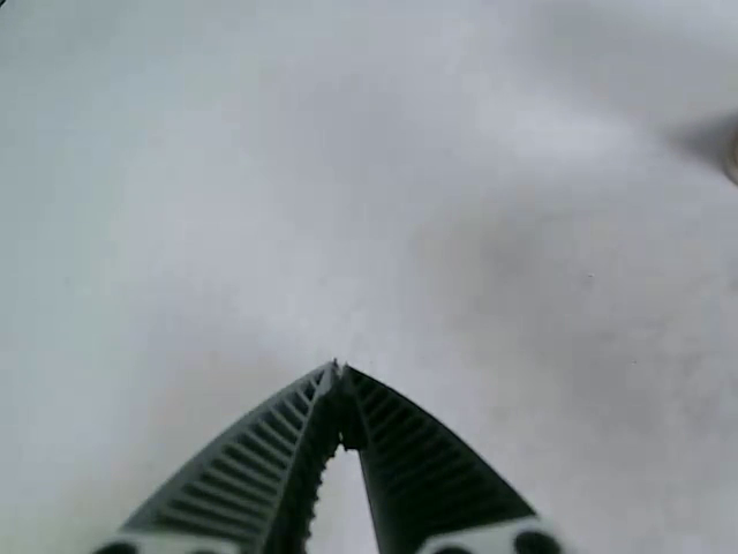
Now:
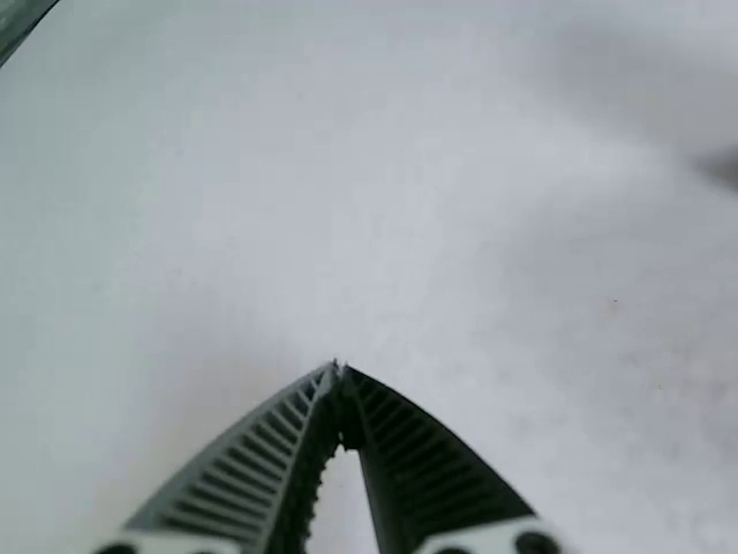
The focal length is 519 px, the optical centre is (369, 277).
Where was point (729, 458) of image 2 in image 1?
[708, 432]
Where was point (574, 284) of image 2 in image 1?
[553, 268]
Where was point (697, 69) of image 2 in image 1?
[669, 44]
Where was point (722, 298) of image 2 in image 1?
[698, 274]
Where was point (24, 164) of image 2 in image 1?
out of view
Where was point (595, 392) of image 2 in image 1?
[576, 374]
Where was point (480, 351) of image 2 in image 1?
[463, 339]
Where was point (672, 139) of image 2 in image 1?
[646, 116]
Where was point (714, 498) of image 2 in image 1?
[694, 472]
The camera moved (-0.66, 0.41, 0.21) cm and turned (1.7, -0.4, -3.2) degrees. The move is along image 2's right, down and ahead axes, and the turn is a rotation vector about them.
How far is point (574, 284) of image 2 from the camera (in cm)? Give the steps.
In image 1: (553, 268)
Lens distortion: small
With the camera's turn undone = (553, 268) rotated by (-1.7, 0.4, 3.2) degrees = (557, 294)
Parallax in x = 557 - 574 = -17 px
Pixels from centre = 557 - 369 = 188 px
Depth = (focal length * move right - pixels from centre * move ahead) / parallax = (519 * (-0.66) - 188 * 0.21) / (-17) = (-342.54 - 39.48) / (-17) = -382.02 / (-17) = 22.5 cm
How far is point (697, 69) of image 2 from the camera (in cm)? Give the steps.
In image 1: (669, 44)
Lens distortion: small
With the camera's turn undone = (669, 44) rotated by (-1.7, 0.4, 3.2) degrees = (682, 78)
Parallax in x = 682 - 697 = -15 px
Pixels from centre = 682 - 369 = 313 px
Depth = (focal length * move right - pixels from centre * move ahead) / parallax = (519 * (-0.66) - 313 * 0.21) / (-15) = (-342.54 - 65.73) / (-15) = -408.27 / (-15) = 27.2 cm
